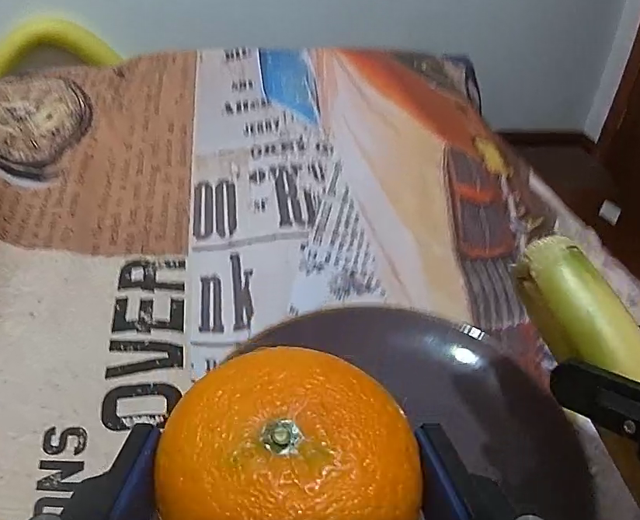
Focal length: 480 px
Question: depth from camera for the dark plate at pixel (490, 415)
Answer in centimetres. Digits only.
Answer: 22.1

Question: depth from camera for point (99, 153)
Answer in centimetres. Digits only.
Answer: 33.6

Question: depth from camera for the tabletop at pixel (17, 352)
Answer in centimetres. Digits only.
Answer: 21.4

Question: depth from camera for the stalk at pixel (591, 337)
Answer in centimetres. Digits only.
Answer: 14.9

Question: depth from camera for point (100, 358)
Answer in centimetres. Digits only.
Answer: 22.7

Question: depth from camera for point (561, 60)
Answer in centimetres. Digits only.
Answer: 159.6

